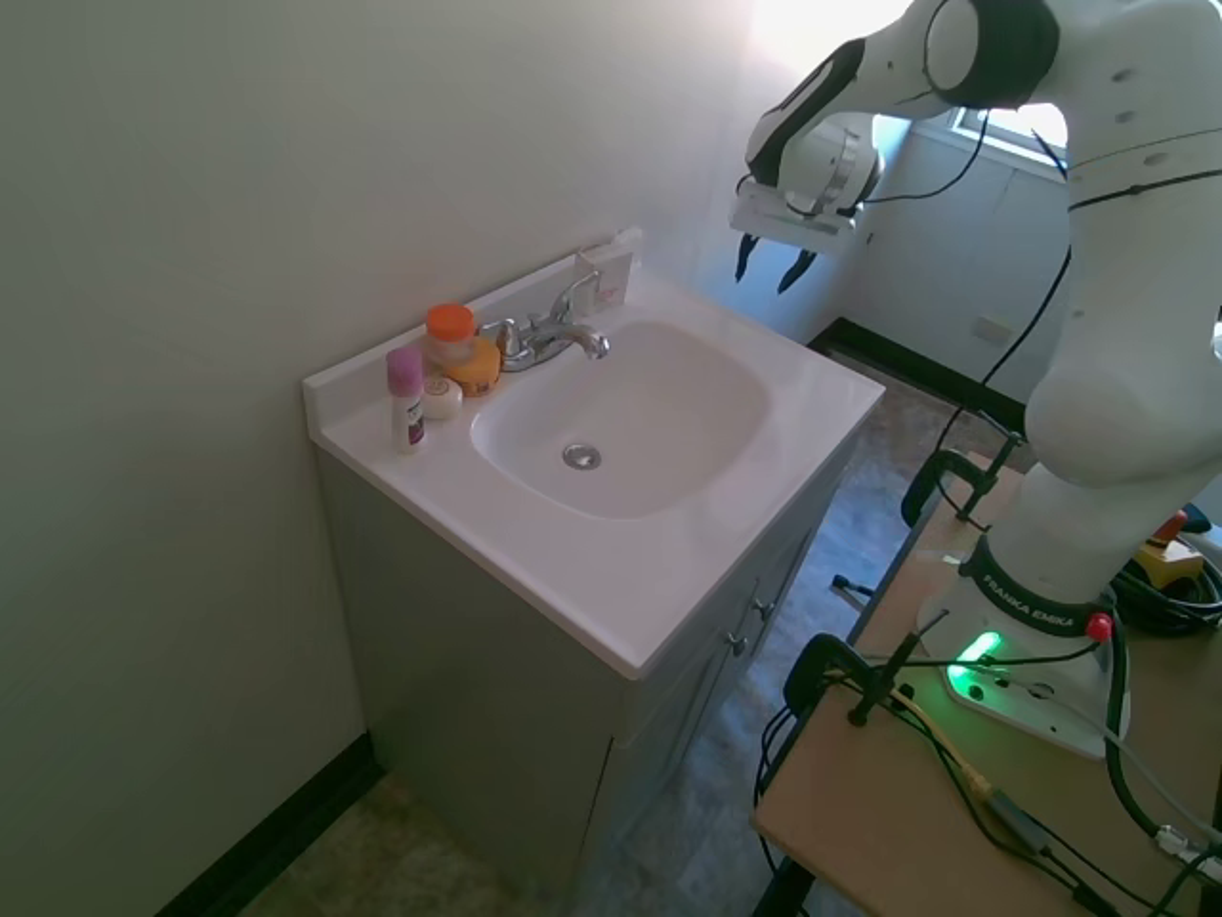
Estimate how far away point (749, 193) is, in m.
1.144
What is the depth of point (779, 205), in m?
1.154
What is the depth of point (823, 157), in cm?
98.0
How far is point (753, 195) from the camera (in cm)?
114.6
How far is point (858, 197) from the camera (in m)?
1.010
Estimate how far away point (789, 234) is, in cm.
119.1
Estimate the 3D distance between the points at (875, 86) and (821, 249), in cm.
40.1
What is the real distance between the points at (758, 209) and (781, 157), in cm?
19.7
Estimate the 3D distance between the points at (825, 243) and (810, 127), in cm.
31.6
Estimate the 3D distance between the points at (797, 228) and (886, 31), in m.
0.389
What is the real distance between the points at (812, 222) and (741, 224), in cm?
10.9
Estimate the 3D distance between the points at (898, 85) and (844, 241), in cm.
40.2
